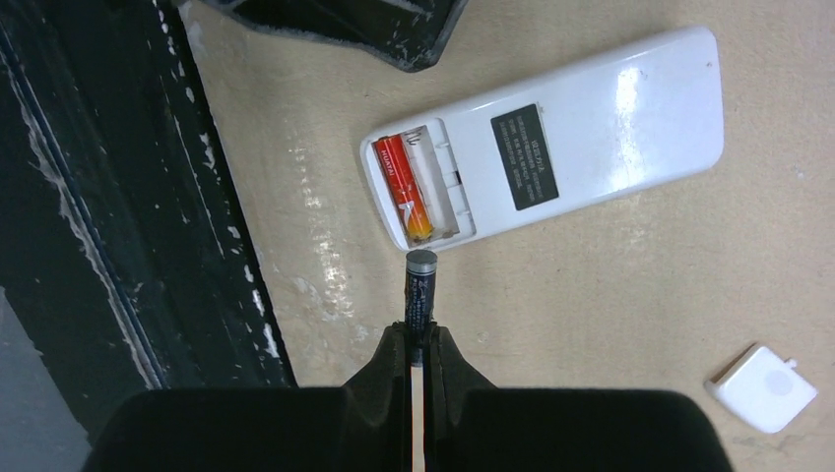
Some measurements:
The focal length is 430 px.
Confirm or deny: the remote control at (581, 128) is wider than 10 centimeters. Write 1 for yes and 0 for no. 0
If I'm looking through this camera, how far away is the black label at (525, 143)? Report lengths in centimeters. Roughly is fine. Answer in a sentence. The distance between the lens and the black label at (525, 143) is 16 centimeters.
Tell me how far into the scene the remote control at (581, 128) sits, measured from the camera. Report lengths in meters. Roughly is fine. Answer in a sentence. From the viewpoint of this photo, the remote control at (581, 128) is 0.16 meters away.
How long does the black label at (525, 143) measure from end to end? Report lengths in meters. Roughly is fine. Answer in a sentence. The length of the black label at (525, 143) is about 0.04 meters.
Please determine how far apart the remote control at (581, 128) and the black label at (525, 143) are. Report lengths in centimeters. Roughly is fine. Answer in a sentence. Taking depth into account, the remote control at (581, 128) and the black label at (525, 143) are 2 centimeters apart.
